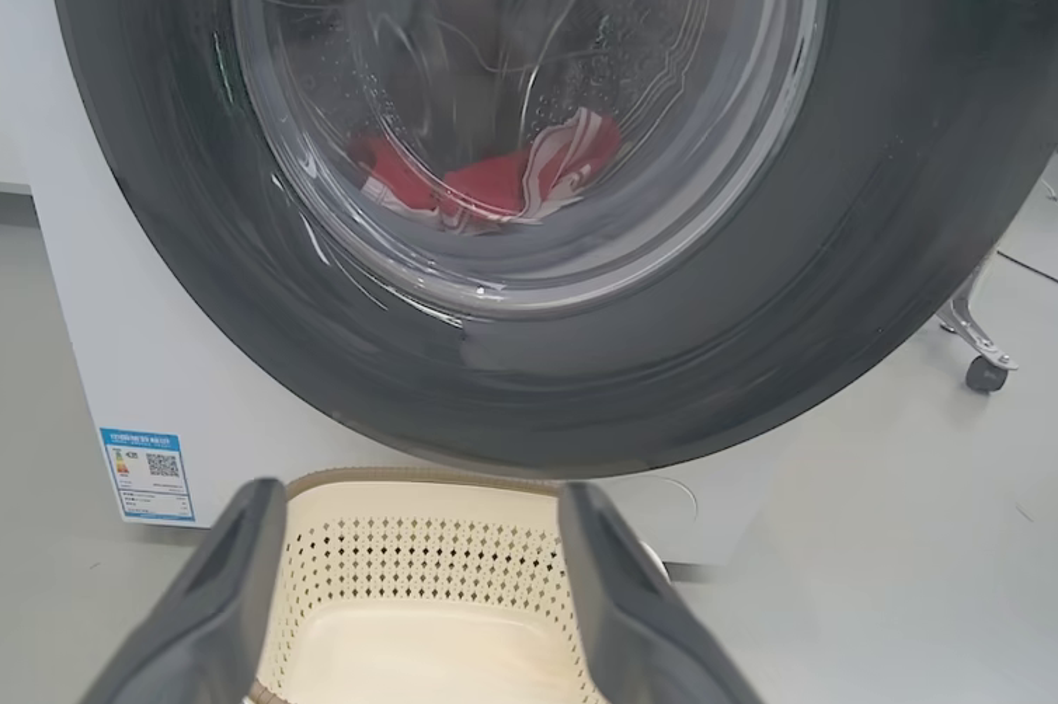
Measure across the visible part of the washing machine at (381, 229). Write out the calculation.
True size ~ 51.2 cm
Endpoints: (42, 229), (1003, 229)
Size in pixels = 1003 - 42 = 961 px
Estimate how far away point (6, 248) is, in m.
0.933
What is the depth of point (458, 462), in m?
0.406
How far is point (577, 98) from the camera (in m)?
0.440
